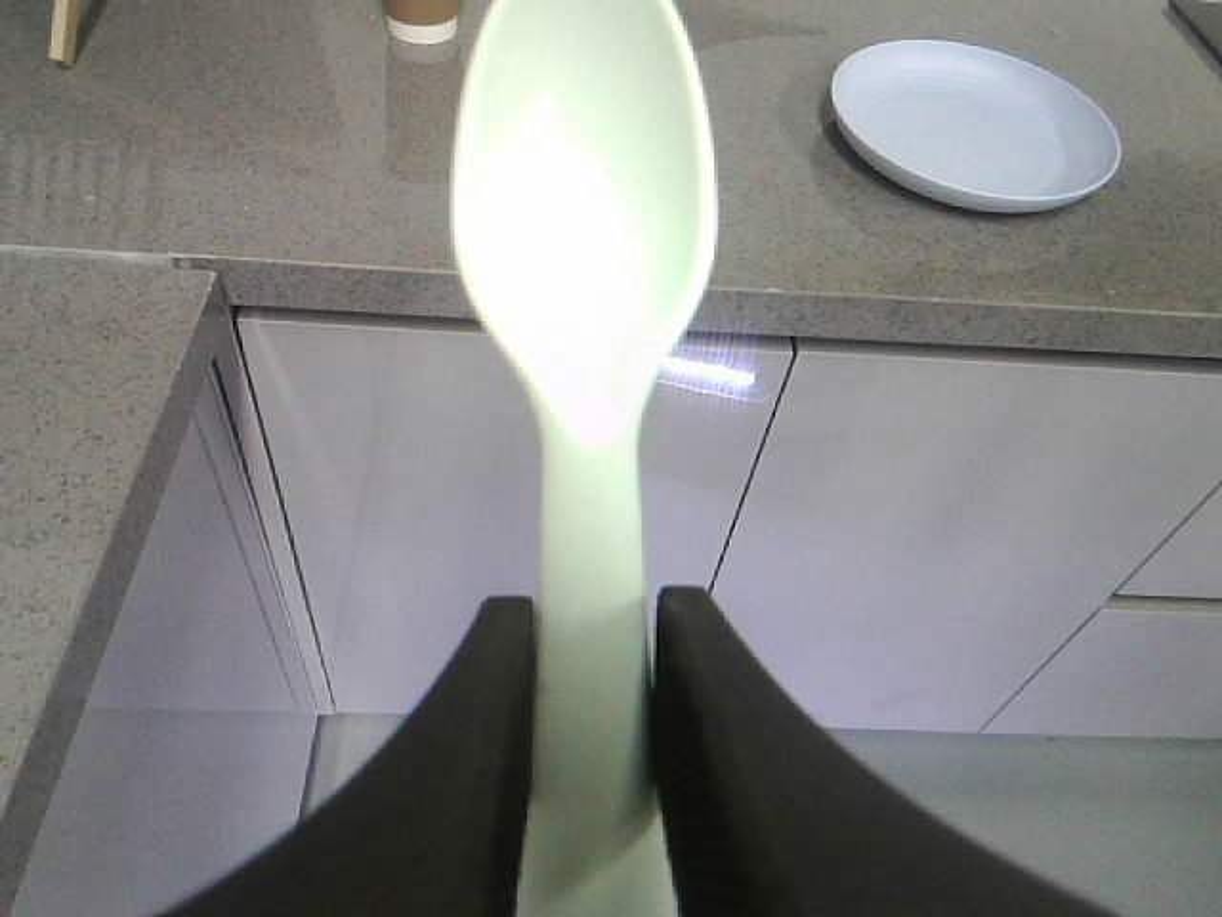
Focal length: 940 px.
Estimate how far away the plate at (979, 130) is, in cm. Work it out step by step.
Actual span ≈ 22.4 cm
Edge pixels: (832, 81), (1111, 174)
Apparent span = √((1111 - 832)² + (174 - 81)²) = 294 px
Depth = focal length × actual span / apparent span = 940 × 22.4 / 294 = 71.6 cm
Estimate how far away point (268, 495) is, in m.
0.829
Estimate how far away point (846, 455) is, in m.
0.790
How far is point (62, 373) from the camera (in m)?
0.543
